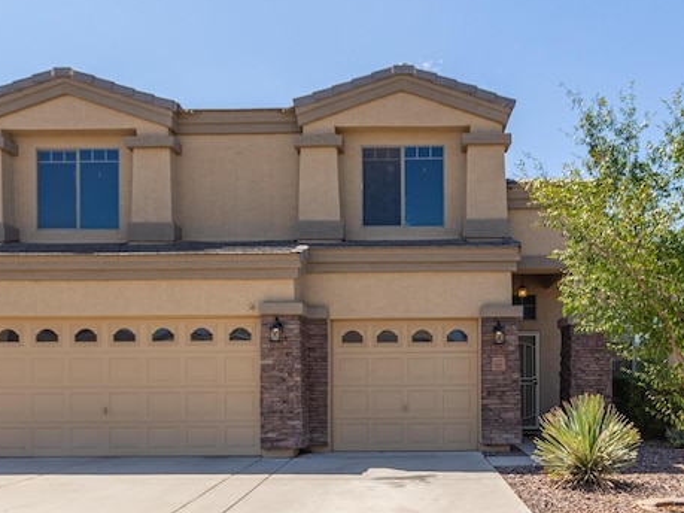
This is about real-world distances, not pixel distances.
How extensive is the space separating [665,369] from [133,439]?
9.25m

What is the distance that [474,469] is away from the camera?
1323cm

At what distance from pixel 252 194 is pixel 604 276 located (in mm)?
8942

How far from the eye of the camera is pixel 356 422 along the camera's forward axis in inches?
608

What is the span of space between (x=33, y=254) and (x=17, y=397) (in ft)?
8.71

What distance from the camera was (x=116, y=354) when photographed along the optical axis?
15068 millimetres

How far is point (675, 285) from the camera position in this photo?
29.8ft

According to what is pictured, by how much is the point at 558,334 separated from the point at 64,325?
10153 millimetres

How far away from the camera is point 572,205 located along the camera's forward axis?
967cm

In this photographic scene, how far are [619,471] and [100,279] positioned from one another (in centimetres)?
917

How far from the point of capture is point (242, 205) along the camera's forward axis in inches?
668

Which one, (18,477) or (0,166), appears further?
(0,166)

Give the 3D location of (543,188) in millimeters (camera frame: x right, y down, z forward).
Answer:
(2393, -808, 10100)

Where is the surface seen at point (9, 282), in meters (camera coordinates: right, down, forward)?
(-6.03, 0.47, 14.89)

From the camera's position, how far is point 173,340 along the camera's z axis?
594 inches

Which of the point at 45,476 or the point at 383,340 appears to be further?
the point at 383,340

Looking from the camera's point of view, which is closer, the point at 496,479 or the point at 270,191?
the point at 496,479

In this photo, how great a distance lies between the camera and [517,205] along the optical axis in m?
16.7

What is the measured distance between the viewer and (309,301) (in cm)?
1556

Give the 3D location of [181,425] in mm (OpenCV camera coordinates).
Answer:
(-2904, 3052, 14936)

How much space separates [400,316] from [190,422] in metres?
4.28
